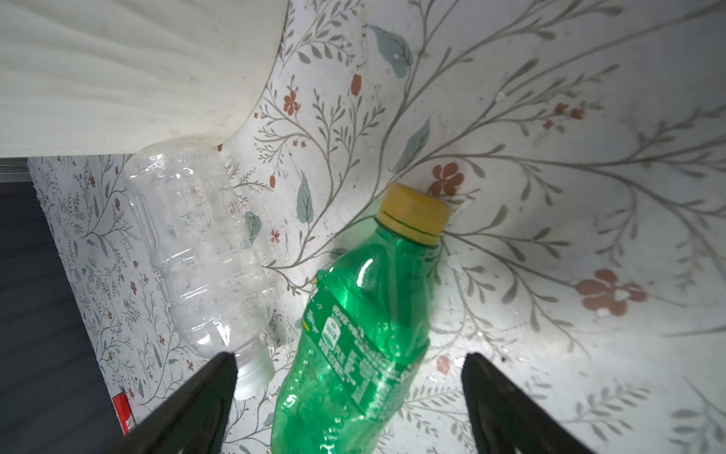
Input: distance left right from fingers to the teal label at 376,380? (in centimeters) Reply in plain English.
Output: 1.3 cm to the right, roughly.
Input: Quick check: fingertips to the crushed green bottle at 364,341, along the approach axis, how far? (in centimeters) Reply in plain English.
Output: Looks like 1.7 cm.
Input: How far is the teal label at 376,380 in front of your fingers, counting only the gripper's forward direction? (in centimeters) Reply in plain English.
Output: 0.7 cm ahead.
Input: how much to nudge the hand left or right for the crushed green bottle at 364,341
(in centimeters) Reply in plain English.
Output: Something like 0.8 cm to the right.
